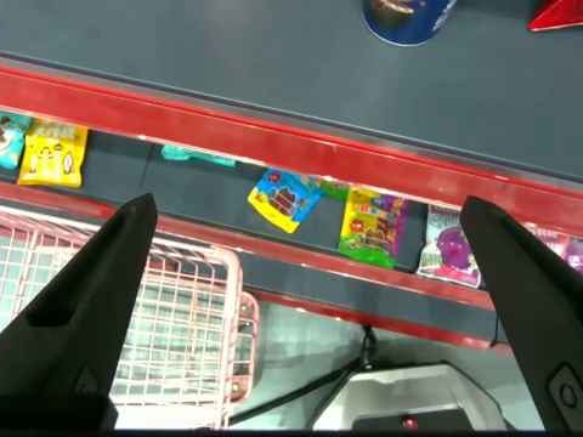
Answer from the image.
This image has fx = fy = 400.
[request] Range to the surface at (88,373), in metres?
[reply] 0.082 metres.
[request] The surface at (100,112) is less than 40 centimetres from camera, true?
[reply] Yes.
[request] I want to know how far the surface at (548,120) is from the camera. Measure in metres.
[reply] 0.314 metres.
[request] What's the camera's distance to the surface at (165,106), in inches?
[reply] 12.1 inches.
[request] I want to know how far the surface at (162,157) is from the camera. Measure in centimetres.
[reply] 72.1 centimetres.
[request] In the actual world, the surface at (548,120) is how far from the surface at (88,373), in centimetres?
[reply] 35.2 centimetres.
